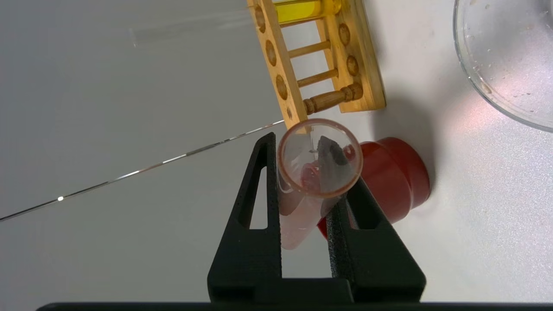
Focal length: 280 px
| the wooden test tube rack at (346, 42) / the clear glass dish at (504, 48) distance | 0.15m. |
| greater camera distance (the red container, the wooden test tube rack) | The wooden test tube rack. |
